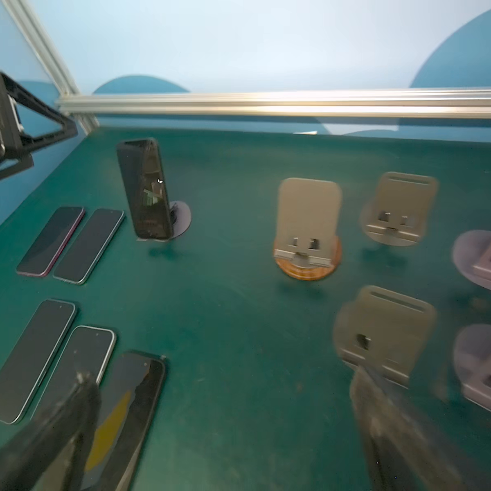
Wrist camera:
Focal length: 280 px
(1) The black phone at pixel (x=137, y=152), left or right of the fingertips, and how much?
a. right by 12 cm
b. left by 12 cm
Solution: b
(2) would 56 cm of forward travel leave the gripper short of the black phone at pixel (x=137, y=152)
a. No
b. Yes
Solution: a
